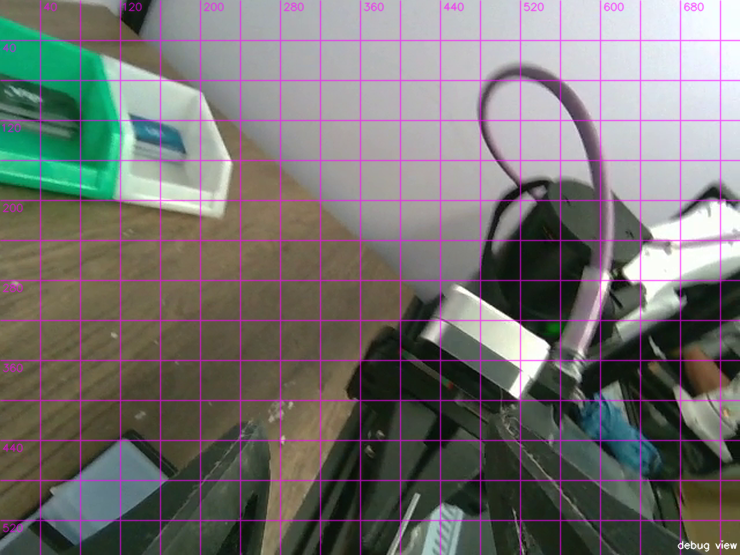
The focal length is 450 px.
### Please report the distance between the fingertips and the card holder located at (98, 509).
approx. 304 millimetres

